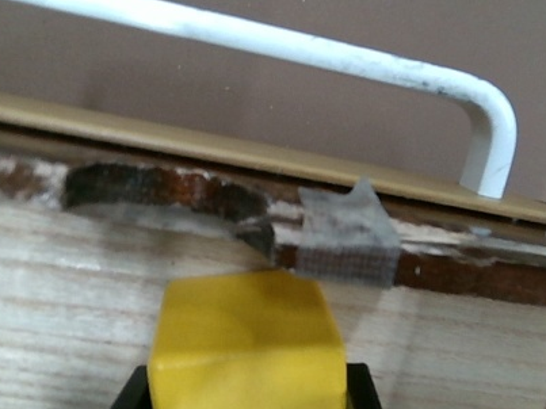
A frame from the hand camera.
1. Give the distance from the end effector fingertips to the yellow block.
31 millimeters
